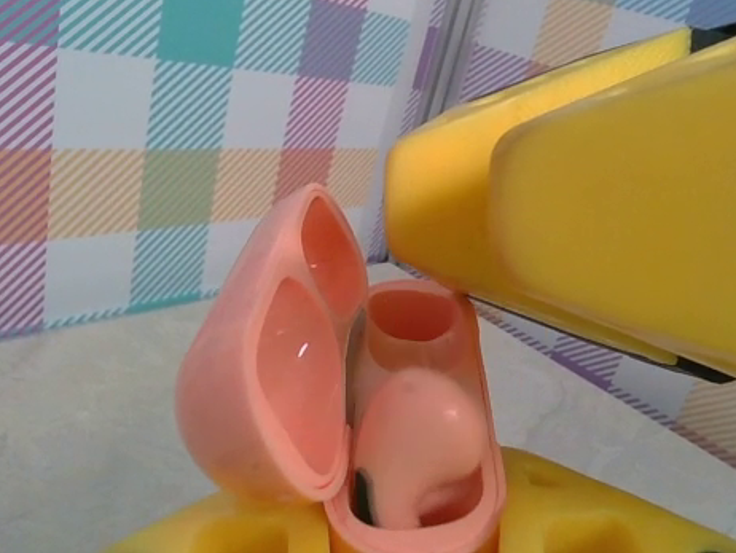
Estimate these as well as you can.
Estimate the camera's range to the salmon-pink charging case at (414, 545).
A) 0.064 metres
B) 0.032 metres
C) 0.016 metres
A
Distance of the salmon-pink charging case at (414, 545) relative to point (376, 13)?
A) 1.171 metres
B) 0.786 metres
B
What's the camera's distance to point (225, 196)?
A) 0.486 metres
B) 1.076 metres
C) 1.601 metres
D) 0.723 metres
D
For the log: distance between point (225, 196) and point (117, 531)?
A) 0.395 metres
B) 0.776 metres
A
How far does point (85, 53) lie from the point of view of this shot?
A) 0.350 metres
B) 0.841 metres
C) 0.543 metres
C
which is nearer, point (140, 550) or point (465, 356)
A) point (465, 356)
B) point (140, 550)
B
